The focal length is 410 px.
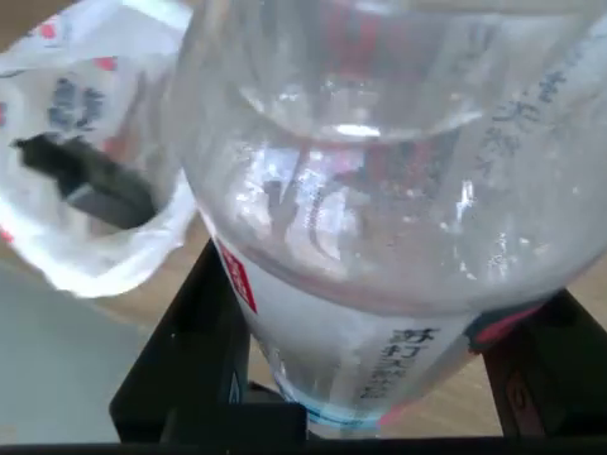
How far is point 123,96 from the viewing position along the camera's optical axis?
51.6 centimetres

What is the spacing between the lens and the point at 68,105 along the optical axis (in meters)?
0.48

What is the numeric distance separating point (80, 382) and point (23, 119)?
1056 millimetres

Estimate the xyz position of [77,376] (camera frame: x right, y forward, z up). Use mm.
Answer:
(-686, 1263, -453)

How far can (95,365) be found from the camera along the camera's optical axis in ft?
4.13

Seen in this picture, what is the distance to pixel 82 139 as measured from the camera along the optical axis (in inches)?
19.06

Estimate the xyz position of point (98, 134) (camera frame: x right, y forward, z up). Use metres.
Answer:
(-0.247, 0.499, 0.112)

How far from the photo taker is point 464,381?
12.44 inches

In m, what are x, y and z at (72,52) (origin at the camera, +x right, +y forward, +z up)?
(-0.238, 0.427, 0.181)

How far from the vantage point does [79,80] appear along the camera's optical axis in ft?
1.60

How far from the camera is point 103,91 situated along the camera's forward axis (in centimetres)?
50.3

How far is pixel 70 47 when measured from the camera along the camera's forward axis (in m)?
0.43

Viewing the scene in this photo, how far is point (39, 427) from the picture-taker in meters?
1.23

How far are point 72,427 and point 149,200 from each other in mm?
1089

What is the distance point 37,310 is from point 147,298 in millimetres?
1224
